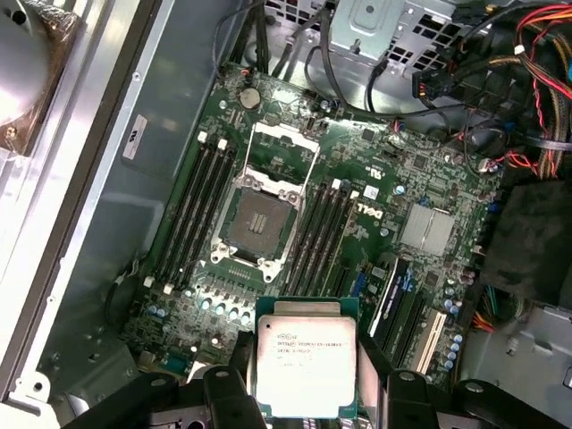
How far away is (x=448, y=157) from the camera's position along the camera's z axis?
0.355 m

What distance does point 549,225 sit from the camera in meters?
0.269

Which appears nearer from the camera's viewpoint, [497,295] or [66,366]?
[66,366]

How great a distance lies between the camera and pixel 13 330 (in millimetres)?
198

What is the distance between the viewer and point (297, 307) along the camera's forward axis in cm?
15.4

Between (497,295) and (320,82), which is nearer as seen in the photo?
(497,295)

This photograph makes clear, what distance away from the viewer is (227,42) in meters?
0.346

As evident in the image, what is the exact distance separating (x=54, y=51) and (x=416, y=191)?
39.9cm

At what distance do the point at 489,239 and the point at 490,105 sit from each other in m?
0.129

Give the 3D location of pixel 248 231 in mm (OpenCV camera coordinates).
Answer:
(-36, 10, 349)

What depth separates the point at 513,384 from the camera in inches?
11.12

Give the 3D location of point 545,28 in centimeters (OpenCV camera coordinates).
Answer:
(19.8, -14.7, 26.6)

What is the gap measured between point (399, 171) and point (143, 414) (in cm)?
32.0

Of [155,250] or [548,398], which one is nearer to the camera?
[548,398]

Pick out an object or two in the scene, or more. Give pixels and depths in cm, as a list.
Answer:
- green board [375, 179]: 35.4 cm
- cpu cover [301, 142]: 30.8 cm

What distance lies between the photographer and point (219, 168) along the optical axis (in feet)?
1.143

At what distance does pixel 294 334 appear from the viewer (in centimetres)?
14.6

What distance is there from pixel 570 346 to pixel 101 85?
0.477m
